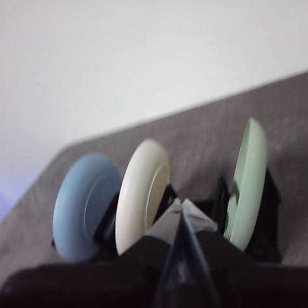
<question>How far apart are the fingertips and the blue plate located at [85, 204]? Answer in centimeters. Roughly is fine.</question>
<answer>38 cm</answer>
